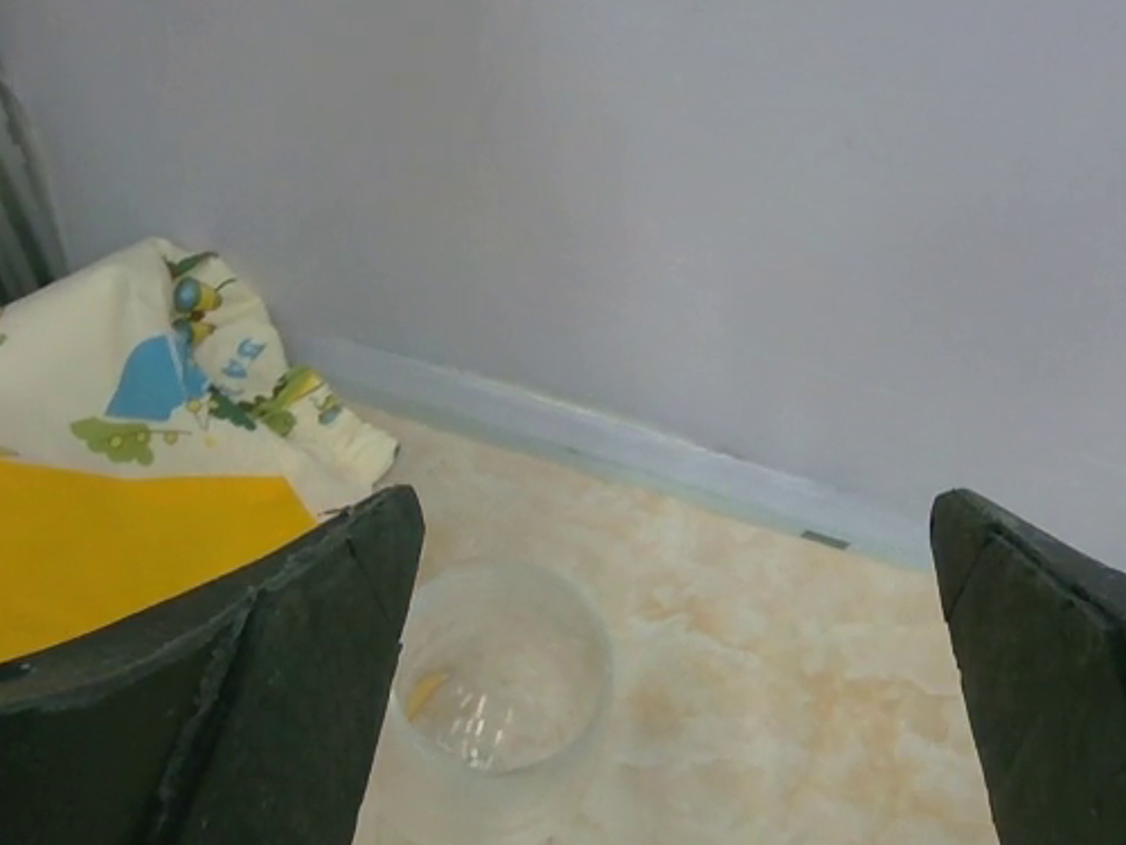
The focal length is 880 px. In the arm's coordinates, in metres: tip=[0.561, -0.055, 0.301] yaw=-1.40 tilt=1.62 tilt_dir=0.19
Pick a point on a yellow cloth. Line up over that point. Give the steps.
Yellow cloth: at (52, 555)
Where the gripper would land: (585, 729)
Offset right in the image ≈ -0.196 m
Offset up in the image ≈ 0.093 m
Image right, in the arm's axes = (cos(yaw), sin(yaw)) = (cos(-1.40), sin(-1.40)) = (0.170, -0.985)
Image up, in the arm's axes = (-sin(yaw), cos(yaw)) = (0.985, 0.170)
Move = offset right · image right + offset up · image up = -0.196 · (0.170, -0.985) + 0.093 · (0.985, 0.170) = (0.058, 0.209) m
Goal = tip + move = (0.561, -0.055) + (0.058, 0.209) = (0.619, 0.154) m
Length of the move = √(0.058² + 0.209²) = 0.217 m
Lined up before moving (within 0.02 m)? 0.217 ≥ 0.02, so no
